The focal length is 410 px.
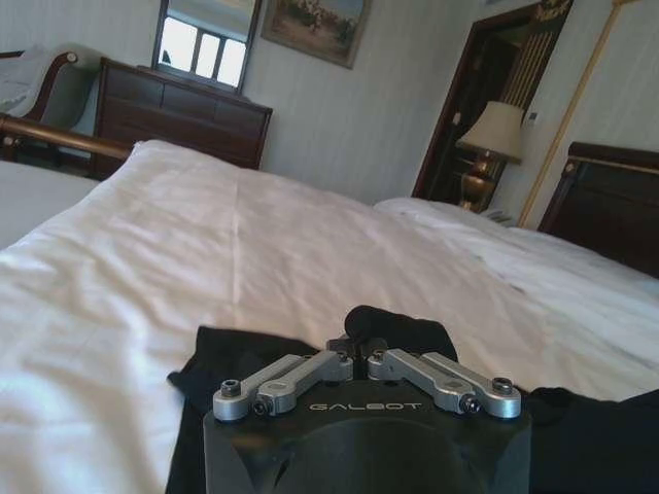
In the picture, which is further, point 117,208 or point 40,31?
point 40,31

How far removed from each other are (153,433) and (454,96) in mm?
3898

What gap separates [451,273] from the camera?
1.01 meters

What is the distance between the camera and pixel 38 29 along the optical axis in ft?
9.42

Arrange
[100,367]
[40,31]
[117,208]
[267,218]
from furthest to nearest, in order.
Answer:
1. [40,31]
2. [267,218]
3. [117,208]
4. [100,367]

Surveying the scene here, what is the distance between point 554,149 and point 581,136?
172 mm

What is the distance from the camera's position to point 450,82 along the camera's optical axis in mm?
3741

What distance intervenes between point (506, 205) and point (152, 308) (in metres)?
2.69

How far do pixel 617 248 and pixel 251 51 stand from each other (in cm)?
288.4

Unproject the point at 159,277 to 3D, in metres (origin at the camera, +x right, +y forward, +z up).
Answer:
(-0.231, 0.541, -0.033)

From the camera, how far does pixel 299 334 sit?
51.1cm

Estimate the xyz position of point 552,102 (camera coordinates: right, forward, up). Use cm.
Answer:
(137.7, 252.6, 94.2)

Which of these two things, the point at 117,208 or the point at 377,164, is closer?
the point at 117,208

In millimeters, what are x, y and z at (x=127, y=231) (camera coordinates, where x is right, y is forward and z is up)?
(-331, 654, 35)

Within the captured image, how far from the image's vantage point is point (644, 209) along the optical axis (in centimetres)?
185.5

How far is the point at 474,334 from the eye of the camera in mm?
715

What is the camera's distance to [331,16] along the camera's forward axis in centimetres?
329.9

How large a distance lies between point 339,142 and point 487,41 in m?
1.55

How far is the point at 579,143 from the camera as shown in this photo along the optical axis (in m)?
2.19

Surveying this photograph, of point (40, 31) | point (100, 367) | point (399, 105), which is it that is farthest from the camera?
point (399, 105)

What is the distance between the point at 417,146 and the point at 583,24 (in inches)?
65.26

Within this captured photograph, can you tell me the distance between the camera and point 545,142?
98.90 inches

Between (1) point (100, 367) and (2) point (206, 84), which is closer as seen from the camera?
(1) point (100, 367)
